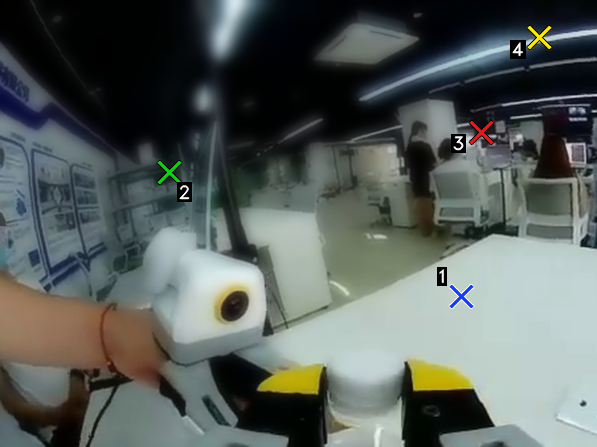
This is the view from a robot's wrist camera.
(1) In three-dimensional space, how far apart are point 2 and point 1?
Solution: Best guess: 498 cm.
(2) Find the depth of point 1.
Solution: About 47 cm.
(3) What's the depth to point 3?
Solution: Point 3 sits about 275 cm away.
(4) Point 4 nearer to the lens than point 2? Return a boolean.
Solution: True
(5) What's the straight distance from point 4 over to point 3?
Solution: ~183 cm
